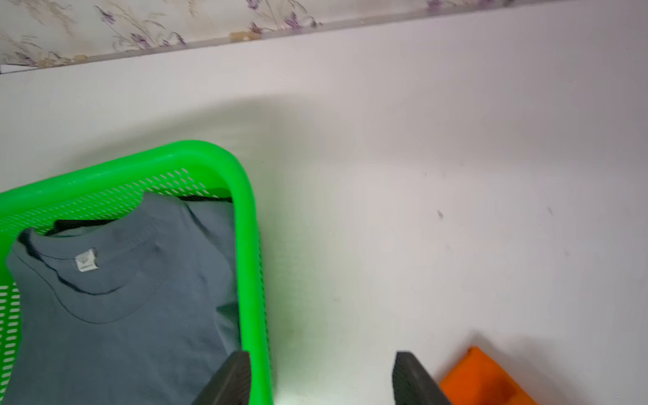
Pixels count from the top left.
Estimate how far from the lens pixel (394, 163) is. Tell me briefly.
28.8 cm, roughly.
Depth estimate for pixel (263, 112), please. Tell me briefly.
Roughly 33.1 cm.
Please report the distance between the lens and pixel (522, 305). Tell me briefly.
Approximately 24.1 cm.
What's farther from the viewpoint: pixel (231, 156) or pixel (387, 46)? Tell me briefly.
Pixel (387, 46), by depth.
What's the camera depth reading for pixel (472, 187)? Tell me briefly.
26.9 cm.
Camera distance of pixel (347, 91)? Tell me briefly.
Estimated at 31.7 cm.
